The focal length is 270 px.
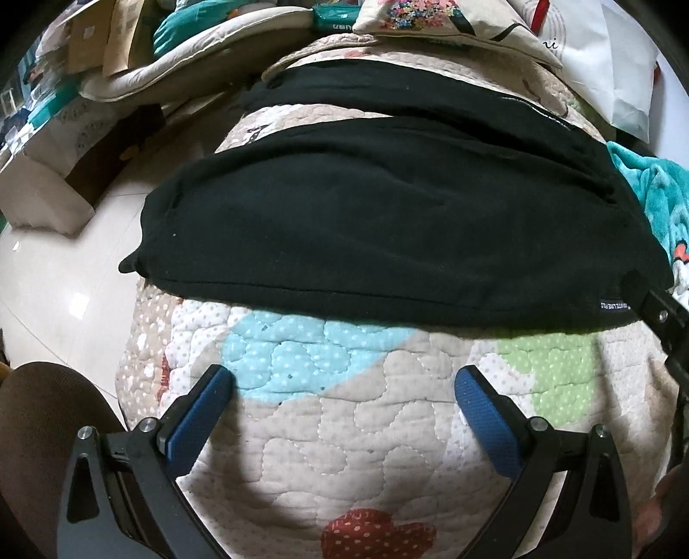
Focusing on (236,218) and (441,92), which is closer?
(236,218)

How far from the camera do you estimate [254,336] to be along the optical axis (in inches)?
4.37

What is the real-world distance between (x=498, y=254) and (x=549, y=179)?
0.132 meters

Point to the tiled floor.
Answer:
(55, 275)

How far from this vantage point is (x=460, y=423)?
92 millimetres

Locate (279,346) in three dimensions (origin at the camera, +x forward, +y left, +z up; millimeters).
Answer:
(109, 28, -24)

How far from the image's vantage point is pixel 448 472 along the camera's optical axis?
81 millimetres

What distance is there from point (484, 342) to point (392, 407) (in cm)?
5.4

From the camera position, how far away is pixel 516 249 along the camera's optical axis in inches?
5.17

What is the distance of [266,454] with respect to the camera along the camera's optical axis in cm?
8.7

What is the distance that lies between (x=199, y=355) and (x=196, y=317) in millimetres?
20

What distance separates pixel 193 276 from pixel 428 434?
13.6 cm

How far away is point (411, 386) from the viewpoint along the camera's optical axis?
3.96 inches

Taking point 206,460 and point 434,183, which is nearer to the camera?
point 206,460

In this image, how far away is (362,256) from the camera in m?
0.123

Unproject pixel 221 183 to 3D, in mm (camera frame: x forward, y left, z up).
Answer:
(156, 83, 72)

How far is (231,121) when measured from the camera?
815 mm

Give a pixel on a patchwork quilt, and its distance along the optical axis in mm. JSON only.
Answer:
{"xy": [336, 447], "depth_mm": 88}

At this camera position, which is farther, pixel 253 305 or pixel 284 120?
pixel 284 120
